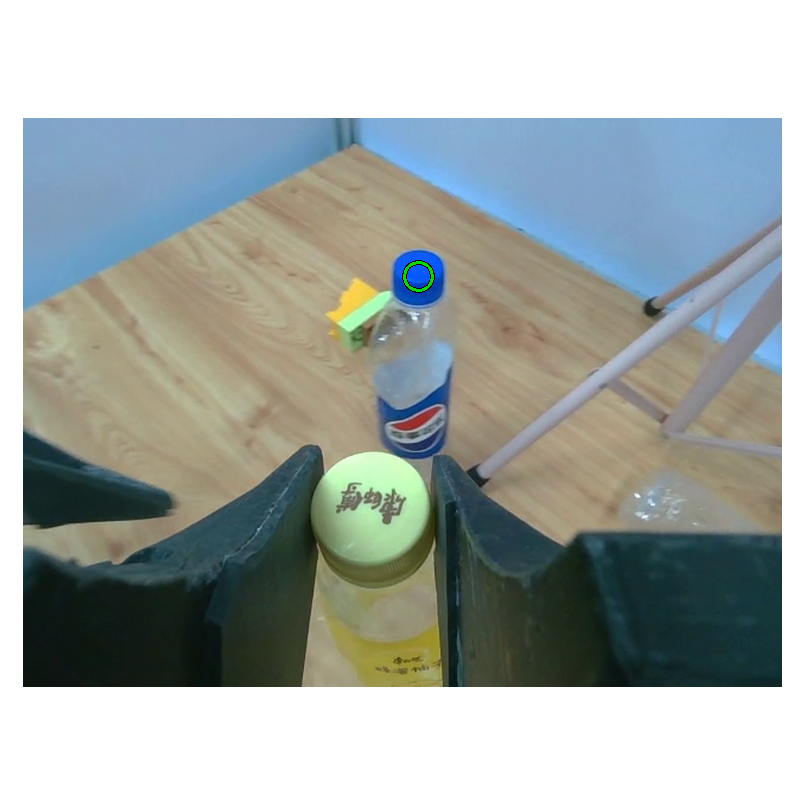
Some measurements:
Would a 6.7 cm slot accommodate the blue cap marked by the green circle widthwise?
Yes
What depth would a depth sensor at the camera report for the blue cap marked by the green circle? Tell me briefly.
Roughly 28.3 cm.
